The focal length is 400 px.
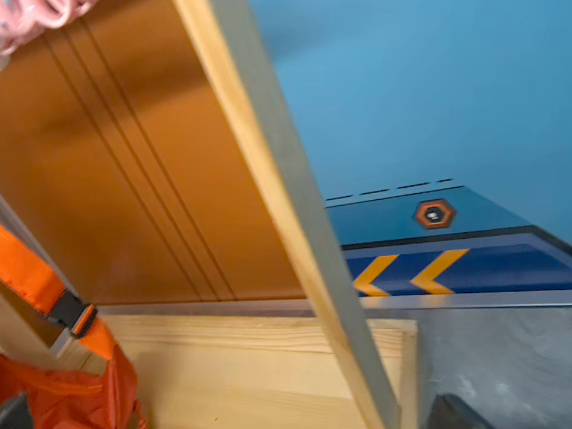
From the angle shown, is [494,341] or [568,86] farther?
[494,341]

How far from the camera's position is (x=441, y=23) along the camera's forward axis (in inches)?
15.53

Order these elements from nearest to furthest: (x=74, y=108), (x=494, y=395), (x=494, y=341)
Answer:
(x=494, y=395), (x=494, y=341), (x=74, y=108)

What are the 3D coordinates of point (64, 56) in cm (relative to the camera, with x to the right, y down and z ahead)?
(-29.5, -19.7, 49.0)

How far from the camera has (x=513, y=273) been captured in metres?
0.551

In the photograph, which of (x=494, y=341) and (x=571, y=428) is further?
(x=494, y=341)

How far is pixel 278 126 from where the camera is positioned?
0.236 m

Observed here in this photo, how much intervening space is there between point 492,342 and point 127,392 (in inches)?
17.15

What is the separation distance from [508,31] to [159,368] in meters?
0.595

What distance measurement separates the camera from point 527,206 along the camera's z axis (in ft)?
1.617

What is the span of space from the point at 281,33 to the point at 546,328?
417 millimetres

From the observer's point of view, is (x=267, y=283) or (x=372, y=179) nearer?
(x=372, y=179)

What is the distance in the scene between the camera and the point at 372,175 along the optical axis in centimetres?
50.8

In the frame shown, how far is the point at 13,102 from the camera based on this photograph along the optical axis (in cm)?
55.8

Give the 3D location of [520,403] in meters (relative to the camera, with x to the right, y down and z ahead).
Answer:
(0.226, 0.171, 0.446)

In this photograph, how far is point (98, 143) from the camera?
56.6cm

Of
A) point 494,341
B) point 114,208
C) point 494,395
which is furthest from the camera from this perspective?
point 114,208

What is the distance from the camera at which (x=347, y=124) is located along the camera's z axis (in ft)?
1.552

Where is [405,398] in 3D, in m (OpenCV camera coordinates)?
(0.113, 0.166, 0.428)

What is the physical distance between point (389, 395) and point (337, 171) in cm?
23.9

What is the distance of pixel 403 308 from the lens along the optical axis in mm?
589

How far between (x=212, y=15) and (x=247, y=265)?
498 millimetres

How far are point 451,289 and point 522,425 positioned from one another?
0.600 ft
